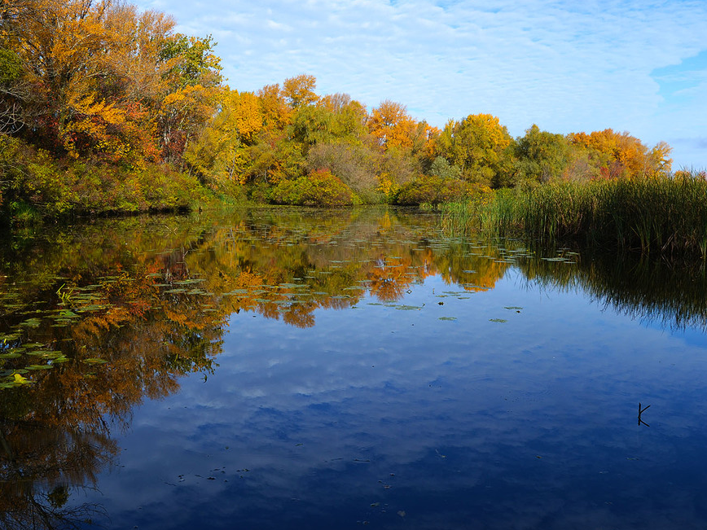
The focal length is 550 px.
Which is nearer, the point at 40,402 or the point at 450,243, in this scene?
the point at 40,402

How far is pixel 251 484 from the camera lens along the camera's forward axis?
2574mm

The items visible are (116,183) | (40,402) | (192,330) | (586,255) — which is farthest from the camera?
(116,183)

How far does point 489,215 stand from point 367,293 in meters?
10.2

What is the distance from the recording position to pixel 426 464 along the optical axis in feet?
9.22

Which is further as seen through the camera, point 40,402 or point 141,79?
point 141,79

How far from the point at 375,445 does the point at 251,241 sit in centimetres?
1099

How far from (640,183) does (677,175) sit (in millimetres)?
660

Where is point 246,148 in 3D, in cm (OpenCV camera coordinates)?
(-866, -941, 4438)

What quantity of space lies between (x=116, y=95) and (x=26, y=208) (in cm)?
759

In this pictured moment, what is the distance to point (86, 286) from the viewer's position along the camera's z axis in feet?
23.2

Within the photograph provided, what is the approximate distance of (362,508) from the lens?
241 cm

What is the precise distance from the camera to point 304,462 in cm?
279

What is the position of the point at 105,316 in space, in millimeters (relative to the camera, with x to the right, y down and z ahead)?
(-2523, 521, 5548)

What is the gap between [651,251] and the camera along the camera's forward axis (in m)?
11.4

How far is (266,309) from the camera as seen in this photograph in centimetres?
619

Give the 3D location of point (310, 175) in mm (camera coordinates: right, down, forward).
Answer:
(-3037, -6341, 39053)

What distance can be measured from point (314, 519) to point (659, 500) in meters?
1.56

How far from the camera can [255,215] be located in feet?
86.9

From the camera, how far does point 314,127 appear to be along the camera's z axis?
45.2 metres

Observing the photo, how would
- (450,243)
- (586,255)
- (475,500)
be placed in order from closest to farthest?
(475,500) → (586,255) → (450,243)

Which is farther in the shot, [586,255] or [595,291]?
[586,255]

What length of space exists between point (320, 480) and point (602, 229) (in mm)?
11537
